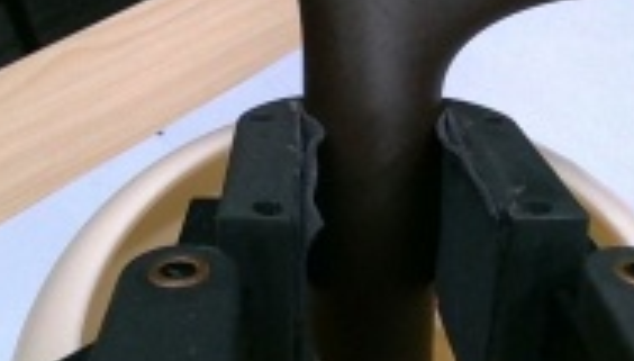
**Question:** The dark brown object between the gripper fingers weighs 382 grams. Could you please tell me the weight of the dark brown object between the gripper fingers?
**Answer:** It weighs 382 grams.

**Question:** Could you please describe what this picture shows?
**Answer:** Two dark gripper fingers are on either side of a smooth dark brown object, with a round cream-coloured item beneath on a pale surface and a strip of light wood at the upper left.

**Question:** How far off is pixel 446,301 from whoever took this picture? (in cm) Just the number.
**Answer:** 9.9

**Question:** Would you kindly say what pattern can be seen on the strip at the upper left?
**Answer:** Light wood grain

**Question:** how much deeper in the frame is pixel 62,156 than the point near 382,11
(in cm) Just the number.
**Answer:** 18.4

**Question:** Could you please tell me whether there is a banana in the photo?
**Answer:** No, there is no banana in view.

